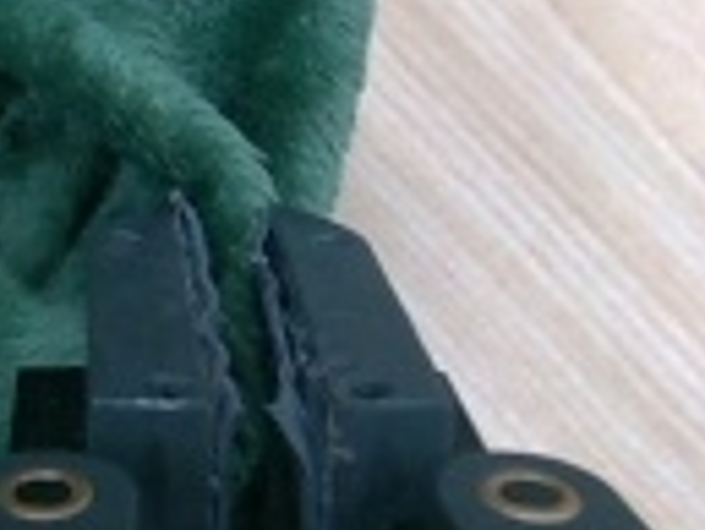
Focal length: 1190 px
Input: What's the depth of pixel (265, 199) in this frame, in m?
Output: That's 0.093 m.
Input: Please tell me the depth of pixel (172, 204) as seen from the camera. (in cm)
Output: About 9.2 cm from the camera.
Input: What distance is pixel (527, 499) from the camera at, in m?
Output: It's roughly 0.074 m from the lens.
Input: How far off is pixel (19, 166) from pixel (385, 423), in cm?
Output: Best guess: 5.5 cm.
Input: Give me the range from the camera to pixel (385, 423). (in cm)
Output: That's 7.6 cm.
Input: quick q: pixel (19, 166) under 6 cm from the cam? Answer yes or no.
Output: no
